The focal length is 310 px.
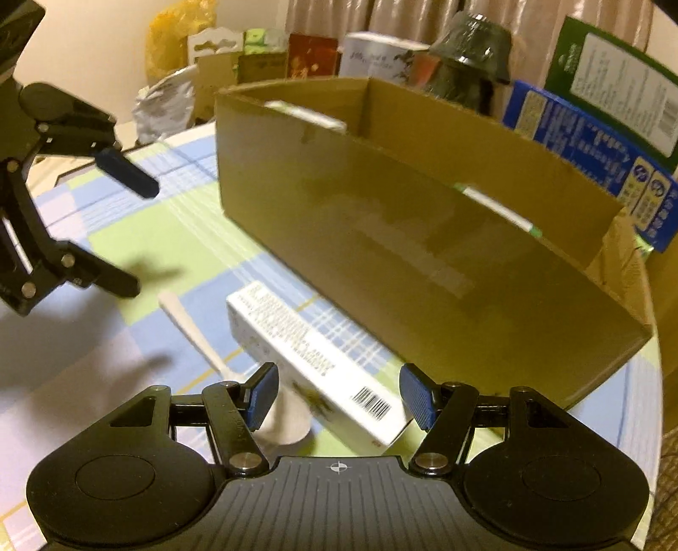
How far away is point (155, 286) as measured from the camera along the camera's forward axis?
0.224m

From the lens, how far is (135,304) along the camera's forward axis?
0.684 feet

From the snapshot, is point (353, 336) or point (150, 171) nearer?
point (353, 336)

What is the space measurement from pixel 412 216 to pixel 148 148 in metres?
0.465

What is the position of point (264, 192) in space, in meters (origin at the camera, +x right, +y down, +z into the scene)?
(-0.056, -0.076, 0.229)

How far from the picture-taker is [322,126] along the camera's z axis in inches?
6.25

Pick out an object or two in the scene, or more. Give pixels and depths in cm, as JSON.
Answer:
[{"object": "cardboard box", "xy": [423, 237], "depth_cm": 15.1}, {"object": "spoon", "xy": [285, 421], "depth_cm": 14.4}]

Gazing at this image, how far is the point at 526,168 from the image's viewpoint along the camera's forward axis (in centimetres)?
26.4

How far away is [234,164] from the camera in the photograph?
0.242 m

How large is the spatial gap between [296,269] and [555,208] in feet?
0.866

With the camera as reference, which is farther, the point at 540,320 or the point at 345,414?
the point at 345,414

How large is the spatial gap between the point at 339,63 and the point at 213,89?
0.811m

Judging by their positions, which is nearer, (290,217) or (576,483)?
(576,483)

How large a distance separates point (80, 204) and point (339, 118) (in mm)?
337

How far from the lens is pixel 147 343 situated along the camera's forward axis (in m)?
0.189

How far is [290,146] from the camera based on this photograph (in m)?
0.184

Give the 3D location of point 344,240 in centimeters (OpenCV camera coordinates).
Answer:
(0.4, -3.2, 19.3)

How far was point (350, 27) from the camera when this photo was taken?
3.853ft
